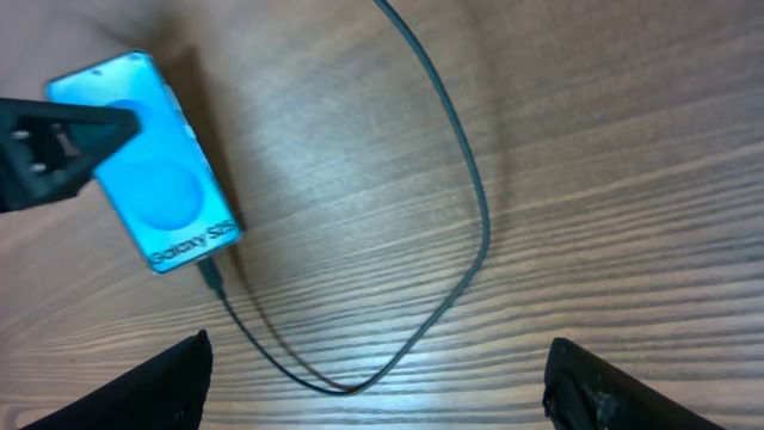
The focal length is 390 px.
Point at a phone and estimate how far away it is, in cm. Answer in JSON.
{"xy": [155, 177], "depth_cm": 26.8}
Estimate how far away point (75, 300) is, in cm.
42.2
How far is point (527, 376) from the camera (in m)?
0.23
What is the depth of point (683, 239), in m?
0.18
